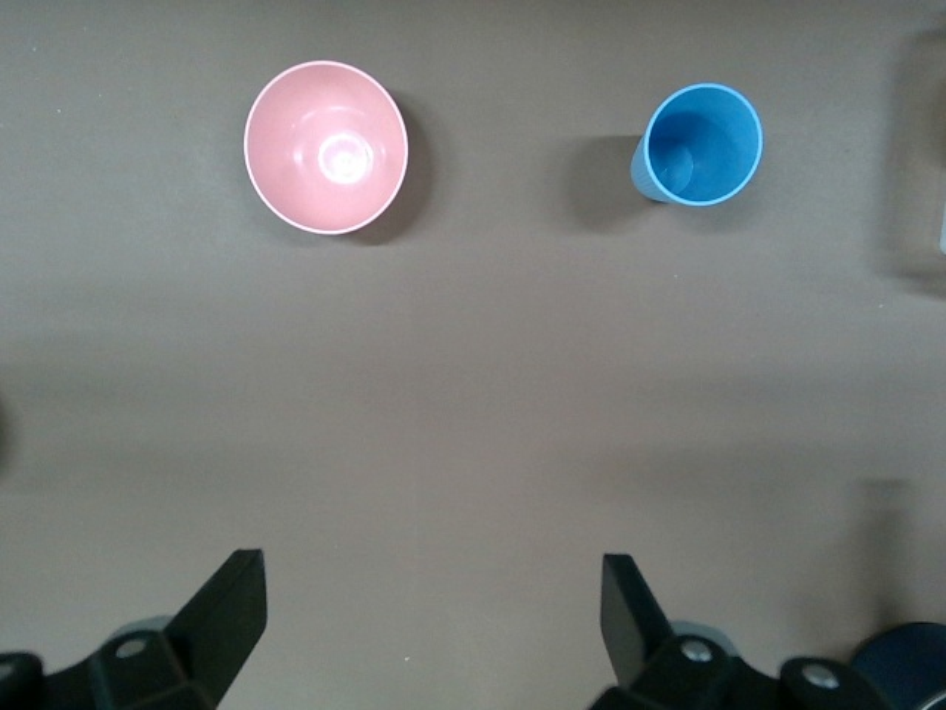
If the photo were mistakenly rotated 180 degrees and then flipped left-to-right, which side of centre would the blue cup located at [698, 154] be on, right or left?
right

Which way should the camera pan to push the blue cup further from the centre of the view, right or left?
left

